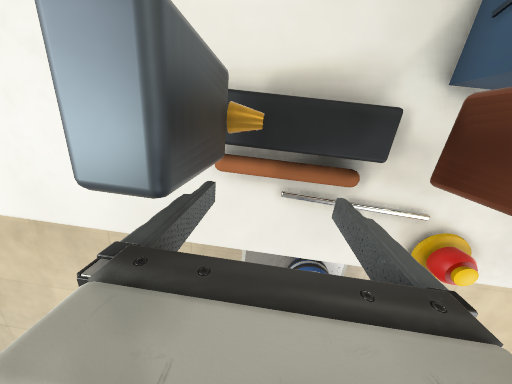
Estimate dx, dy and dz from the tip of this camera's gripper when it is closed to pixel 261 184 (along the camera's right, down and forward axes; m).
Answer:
(-0.010, -0.021, 0.109)

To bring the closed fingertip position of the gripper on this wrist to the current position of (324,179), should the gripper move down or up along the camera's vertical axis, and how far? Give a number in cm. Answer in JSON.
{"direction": "up", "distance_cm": 2.6}

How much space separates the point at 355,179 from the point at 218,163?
0.200 metres

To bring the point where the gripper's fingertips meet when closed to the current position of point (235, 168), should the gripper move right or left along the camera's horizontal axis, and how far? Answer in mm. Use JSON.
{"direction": "left", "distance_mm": 50}

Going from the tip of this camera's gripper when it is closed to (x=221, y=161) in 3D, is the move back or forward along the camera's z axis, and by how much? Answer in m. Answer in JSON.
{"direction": "forward", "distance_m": 0.074}

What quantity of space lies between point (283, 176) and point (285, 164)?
1.8 centimetres

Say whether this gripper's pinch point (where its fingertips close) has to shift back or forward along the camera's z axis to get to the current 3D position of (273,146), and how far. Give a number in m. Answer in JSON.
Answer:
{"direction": "forward", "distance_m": 0.050}

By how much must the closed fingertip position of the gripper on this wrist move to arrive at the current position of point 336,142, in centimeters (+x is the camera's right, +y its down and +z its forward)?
(8.6, -7.3, 4.2)

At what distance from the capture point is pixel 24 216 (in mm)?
378

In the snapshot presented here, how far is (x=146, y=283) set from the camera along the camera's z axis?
0.062m

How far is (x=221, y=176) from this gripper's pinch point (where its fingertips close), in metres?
0.138

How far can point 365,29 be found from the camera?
238 mm

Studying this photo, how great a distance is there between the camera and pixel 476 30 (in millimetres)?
219

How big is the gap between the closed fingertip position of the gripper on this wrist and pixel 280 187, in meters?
0.111

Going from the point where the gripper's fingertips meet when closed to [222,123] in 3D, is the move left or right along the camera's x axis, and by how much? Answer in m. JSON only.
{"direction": "left", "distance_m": 0.051}

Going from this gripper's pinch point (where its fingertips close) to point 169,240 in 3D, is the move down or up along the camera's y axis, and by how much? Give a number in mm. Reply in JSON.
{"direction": "down", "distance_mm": 21}

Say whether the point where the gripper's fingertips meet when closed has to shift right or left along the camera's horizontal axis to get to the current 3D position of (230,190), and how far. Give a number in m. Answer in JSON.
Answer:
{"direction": "left", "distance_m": 0.063}

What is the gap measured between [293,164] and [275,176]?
3.1 centimetres

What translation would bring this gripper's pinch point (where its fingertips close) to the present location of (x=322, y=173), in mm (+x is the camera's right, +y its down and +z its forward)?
(76, -35, 68)

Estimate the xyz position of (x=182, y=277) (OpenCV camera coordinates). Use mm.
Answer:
(-25, 30, 66)
